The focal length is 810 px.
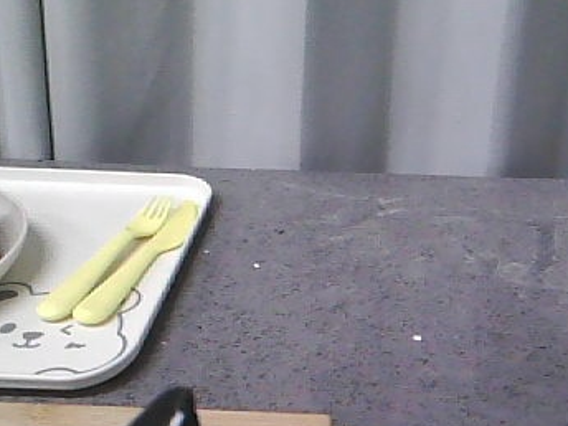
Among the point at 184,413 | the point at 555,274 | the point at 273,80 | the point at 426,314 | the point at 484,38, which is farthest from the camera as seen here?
the point at 273,80

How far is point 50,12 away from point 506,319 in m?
0.45

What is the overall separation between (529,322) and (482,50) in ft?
0.86

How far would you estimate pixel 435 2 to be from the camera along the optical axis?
66.1 centimetres

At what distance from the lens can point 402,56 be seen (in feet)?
2.25

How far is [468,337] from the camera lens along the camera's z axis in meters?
0.50

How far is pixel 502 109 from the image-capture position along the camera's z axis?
0.69 metres

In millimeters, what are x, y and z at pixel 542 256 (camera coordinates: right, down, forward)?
(190, 32, 583)

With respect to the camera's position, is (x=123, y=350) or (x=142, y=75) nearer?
(x=123, y=350)

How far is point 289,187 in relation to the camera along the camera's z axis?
69.7 centimetres

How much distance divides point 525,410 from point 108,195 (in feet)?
1.26

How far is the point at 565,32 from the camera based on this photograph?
0.66 m

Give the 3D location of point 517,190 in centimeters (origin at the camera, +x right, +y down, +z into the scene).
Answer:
(20.1, -1.9, 68.4)

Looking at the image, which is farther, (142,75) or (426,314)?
(142,75)

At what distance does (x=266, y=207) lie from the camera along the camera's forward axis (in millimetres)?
665

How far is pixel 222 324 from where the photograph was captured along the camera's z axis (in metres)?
0.52

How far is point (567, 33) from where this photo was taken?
658mm

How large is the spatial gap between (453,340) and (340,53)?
0.977ft

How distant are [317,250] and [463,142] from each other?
0.20 m

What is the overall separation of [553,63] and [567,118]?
2.04 inches

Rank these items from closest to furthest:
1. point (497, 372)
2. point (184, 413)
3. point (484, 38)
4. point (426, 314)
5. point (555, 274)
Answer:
point (184, 413) → point (497, 372) → point (426, 314) → point (555, 274) → point (484, 38)

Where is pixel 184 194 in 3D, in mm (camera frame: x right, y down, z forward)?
(-80, -15, 668)

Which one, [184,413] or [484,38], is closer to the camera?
[184,413]
